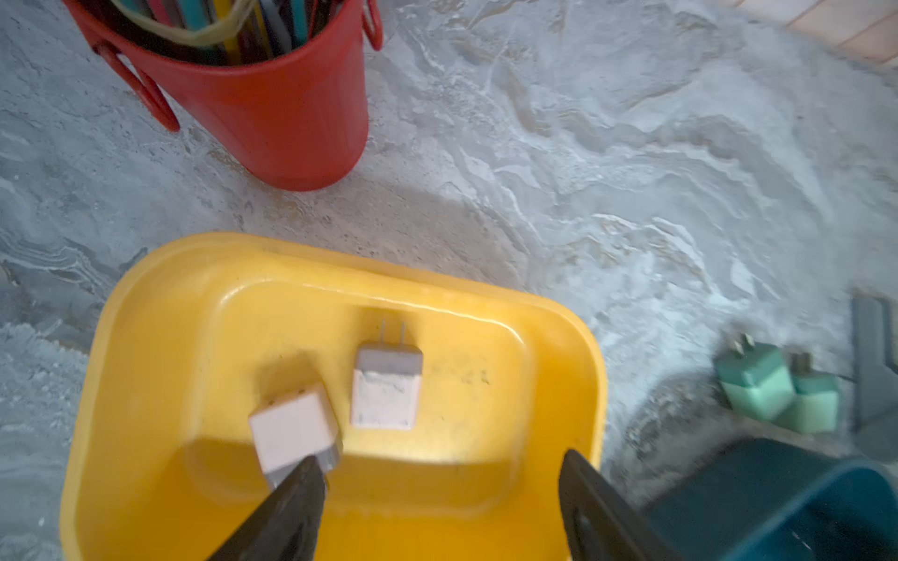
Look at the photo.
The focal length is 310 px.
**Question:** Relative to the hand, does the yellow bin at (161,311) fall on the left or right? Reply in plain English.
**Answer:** Left, no doubt.

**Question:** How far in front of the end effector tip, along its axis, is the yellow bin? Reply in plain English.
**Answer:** The yellow bin is 71mm ahead.

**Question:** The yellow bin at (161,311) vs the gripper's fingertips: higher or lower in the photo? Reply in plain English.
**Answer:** The yellow bin at (161,311) is higher in the photo.

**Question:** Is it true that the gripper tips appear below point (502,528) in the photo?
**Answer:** No.

